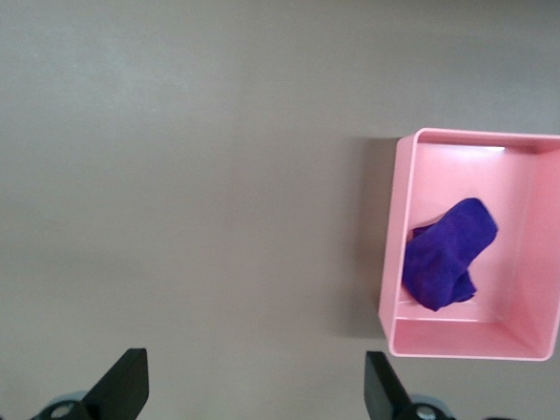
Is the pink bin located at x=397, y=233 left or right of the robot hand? right
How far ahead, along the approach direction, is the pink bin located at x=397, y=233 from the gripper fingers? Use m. 0.370 m
